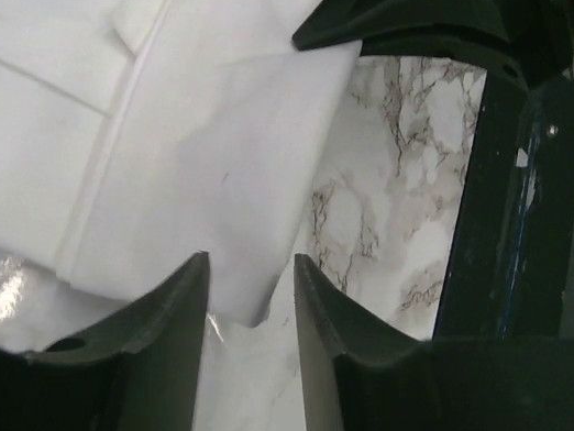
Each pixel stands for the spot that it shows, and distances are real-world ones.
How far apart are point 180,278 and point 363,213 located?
0.186m

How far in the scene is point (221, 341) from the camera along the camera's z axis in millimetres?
235

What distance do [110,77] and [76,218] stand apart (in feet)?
0.242

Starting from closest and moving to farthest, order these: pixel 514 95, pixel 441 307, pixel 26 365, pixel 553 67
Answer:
pixel 26 365
pixel 553 67
pixel 441 307
pixel 514 95

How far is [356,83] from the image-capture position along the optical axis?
0.291 m

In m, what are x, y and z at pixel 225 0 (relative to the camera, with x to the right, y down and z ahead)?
(-0.034, -0.121, 0.238)

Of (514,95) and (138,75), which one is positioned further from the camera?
(514,95)

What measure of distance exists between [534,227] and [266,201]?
260mm

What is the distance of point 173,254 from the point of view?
21.1 cm

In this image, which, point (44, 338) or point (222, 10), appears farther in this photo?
point (222, 10)

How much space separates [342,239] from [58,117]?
0.572 ft

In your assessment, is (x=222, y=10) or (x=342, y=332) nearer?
(x=342, y=332)

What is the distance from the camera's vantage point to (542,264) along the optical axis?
0.355m

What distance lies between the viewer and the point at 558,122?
37.9 centimetres

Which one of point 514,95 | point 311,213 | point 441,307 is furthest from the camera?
point 514,95

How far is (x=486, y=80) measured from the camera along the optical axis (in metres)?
0.349

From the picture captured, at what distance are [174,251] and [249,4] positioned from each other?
14.4 centimetres

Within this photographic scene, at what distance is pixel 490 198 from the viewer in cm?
33.9

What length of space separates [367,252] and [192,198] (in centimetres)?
12.5

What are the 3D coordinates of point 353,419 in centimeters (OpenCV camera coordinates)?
(0.8, 2.6, 5.5)

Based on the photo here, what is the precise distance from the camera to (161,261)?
0.211 m

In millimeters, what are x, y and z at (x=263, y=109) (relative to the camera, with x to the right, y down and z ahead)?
(-12, -53, 214)

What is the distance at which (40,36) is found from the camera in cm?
20.1
